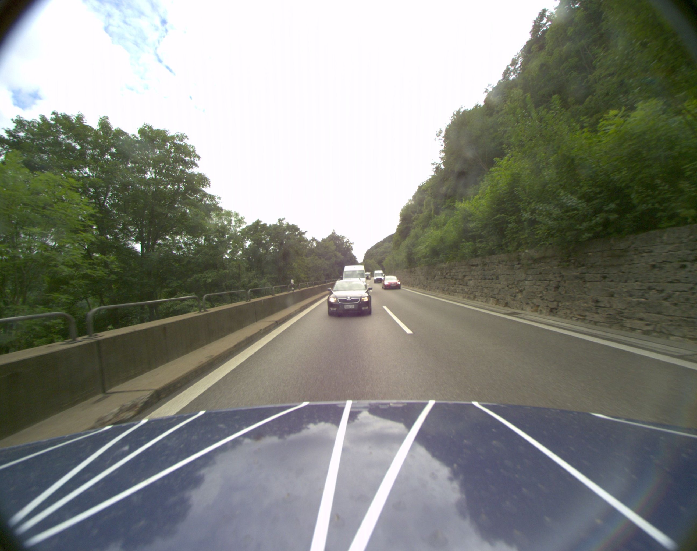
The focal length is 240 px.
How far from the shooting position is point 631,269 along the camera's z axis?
221 inches

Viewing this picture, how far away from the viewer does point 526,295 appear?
28.9 ft

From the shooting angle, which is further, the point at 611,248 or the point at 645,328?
the point at 611,248

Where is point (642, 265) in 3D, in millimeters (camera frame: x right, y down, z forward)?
(6445, -288, 5396)

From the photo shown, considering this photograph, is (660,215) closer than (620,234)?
Yes

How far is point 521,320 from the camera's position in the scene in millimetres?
8033

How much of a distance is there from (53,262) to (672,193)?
16.7 metres

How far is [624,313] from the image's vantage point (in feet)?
18.2

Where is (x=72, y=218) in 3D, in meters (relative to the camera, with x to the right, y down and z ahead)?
(-9.84, -2.11, 8.69)

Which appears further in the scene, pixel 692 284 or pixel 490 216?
pixel 490 216

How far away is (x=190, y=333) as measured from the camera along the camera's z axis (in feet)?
16.2

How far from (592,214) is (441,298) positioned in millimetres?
9947

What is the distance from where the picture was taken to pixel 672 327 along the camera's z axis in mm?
4659

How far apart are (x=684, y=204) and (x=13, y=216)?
56.2 ft

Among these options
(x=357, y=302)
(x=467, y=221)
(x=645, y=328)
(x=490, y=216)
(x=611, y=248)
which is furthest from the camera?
(x=467, y=221)

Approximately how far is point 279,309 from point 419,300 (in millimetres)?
8421

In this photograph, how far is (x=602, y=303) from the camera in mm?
6044

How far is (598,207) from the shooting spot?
6591mm

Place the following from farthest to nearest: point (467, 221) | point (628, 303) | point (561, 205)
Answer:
point (467, 221) → point (561, 205) → point (628, 303)

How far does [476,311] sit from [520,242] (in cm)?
328

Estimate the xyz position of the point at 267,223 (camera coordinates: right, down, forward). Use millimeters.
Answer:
(-10021, -6601, 29657)

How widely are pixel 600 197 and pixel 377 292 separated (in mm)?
17540

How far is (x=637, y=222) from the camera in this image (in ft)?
19.5
